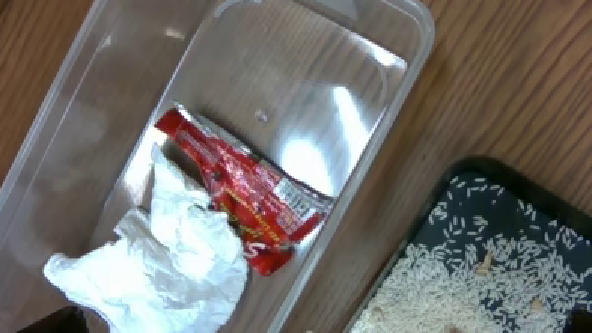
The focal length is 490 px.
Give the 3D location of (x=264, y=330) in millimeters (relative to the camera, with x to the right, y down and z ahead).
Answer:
(-23, 121, 365)

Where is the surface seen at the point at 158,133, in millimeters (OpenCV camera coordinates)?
(-100, -24, 364)

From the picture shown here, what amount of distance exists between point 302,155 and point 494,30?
16.1 cm

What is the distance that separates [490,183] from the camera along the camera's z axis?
326 mm

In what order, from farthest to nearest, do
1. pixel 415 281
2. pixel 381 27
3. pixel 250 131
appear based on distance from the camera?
pixel 250 131 → pixel 415 281 → pixel 381 27

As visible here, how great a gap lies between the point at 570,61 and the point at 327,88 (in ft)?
0.547

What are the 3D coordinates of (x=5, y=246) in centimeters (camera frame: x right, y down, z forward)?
(-18.4, 5.0, 31.9)

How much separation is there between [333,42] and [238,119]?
9.1 cm

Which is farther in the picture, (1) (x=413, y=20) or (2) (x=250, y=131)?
(2) (x=250, y=131)

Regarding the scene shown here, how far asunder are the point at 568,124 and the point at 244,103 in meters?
0.229

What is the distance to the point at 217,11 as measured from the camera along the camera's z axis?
37.4 cm

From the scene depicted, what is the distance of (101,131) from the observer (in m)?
0.355

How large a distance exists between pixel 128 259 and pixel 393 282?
187 mm

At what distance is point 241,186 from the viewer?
34.5cm

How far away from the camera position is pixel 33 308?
15.55 inches

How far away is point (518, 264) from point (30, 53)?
415mm

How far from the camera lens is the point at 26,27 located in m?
0.417

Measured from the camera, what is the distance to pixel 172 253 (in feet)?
1.169

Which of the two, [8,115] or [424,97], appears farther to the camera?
[8,115]

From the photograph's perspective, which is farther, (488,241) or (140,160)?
(140,160)

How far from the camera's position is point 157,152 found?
1.162ft

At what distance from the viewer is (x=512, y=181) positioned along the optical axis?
323mm

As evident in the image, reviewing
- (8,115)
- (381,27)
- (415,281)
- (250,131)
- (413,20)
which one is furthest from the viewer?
(8,115)
